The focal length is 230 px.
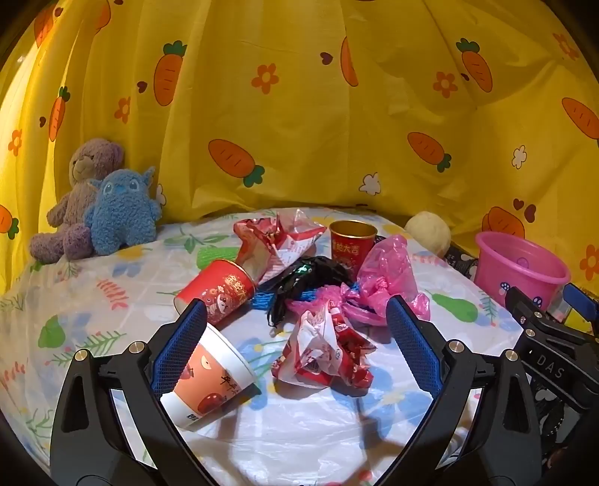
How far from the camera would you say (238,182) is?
58.7 cm

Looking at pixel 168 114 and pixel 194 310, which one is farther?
pixel 168 114

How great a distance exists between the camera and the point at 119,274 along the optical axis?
0.330 metres

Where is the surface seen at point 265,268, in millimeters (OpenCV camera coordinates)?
(-40, 40, 299)

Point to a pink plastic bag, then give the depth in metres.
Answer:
(386,277), 0.244 metres

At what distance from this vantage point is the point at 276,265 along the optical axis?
289 millimetres

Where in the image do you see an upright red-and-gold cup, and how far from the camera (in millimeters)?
(352, 243), 311 millimeters

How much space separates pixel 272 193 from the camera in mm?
589

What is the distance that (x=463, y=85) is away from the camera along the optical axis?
0.419m

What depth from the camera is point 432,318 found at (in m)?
0.260

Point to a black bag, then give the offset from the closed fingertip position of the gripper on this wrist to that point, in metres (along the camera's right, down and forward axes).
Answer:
(311,277), offset (0.018, 0.011, 0.136)

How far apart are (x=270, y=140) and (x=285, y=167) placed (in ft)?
0.261

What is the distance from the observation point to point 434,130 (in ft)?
1.761

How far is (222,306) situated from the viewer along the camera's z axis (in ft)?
0.788

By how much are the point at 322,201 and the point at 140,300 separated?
1.570 feet

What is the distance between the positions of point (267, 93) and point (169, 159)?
0.285m

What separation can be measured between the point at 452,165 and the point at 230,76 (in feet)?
2.305

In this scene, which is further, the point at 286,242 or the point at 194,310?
the point at 286,242

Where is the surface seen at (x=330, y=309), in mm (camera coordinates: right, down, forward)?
(27, 56, 173)

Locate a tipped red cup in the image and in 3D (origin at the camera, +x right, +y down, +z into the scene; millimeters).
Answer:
[221,288], at (-86, 57, 247)

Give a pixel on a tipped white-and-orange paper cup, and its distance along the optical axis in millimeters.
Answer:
(210, 381), 135 millimeters

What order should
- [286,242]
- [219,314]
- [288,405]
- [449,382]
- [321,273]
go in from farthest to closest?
[286,242], [321,273], [219,314], [288,405], [449,382]

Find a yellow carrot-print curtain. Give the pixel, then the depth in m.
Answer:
(300,112), 0.465 m
